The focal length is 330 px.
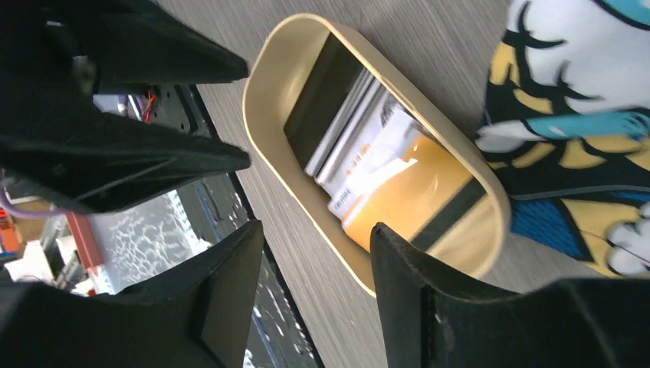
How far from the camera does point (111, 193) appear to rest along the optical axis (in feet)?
0.53

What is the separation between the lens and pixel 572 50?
13.2 cm

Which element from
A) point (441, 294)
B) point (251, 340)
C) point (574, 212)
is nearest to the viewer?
point (441, 294)

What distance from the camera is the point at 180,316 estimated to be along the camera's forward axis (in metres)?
0.06

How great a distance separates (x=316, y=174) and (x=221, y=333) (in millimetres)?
154

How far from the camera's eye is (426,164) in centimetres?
18.1

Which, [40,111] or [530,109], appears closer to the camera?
[40,111]

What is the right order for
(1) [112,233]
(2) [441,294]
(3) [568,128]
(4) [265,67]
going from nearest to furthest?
(2) [441,294]
(3) [568,128]
(4) [265,67]
(1) [112,233]

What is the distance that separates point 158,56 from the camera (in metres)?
0.17

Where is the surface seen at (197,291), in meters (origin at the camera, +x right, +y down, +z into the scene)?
(-0.028, 0.023, 0.074)

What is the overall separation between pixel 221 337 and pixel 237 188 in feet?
0.85

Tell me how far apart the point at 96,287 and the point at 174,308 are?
0.79m

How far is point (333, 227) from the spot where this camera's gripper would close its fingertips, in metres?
0.08

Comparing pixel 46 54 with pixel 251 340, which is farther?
pixel 251 340

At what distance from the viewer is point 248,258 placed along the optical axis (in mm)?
119

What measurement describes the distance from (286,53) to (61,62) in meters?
0.13

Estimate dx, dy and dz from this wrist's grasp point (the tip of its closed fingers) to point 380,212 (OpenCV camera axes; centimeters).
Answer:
(4.0, -0.3, 5.5)

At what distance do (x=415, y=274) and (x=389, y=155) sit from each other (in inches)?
4.58

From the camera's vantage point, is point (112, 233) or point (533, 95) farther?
point (112, 233)

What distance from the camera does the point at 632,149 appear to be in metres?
0.14

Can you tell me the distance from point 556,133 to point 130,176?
0.18 m

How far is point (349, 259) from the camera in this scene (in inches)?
8.43

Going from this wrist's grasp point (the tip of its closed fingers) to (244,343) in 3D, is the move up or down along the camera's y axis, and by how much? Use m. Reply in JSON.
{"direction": "down", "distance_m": 0.036}

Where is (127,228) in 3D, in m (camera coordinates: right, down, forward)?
(-0.305, 0.063, 0.519)

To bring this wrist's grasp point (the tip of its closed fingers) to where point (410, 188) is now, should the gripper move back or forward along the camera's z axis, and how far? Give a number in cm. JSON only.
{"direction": "forward", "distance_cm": 4.1}

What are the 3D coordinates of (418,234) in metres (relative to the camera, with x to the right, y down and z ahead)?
(0.058, 0.027, 0.198)

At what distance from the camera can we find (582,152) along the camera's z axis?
15.1 centimetres
